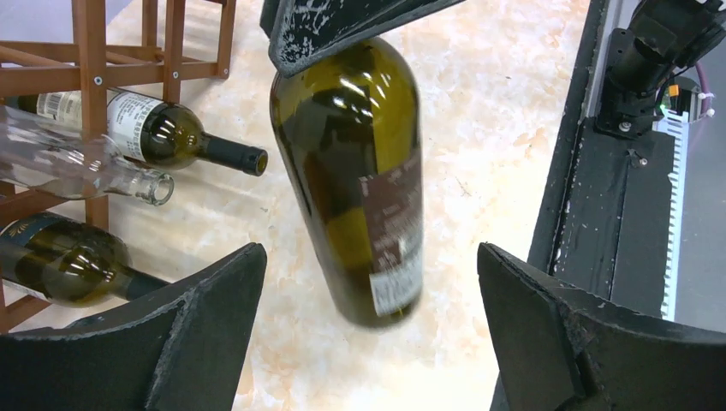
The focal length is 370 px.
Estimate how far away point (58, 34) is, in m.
0.54
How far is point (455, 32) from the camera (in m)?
0.57
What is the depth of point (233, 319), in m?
0.11
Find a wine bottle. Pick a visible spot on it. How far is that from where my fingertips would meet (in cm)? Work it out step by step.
Where the fingertips would meet: pixel (369, 253), depth ≈ 14.9 cm
Wine bottle: pixel (64, 260), depth ≈ 32.1 cm
Ahead = object depth − fingertip depth = 32.1 − 14.9 = 17.2 cm
Right of the fingertips ≈ -26.7 cm
Down from the fingertips ≈ 2.9 cm
Distance = √(ahead² + right² + down²) = √(17.2² + (-26.7)² + 2.9²) = 31.9 cm
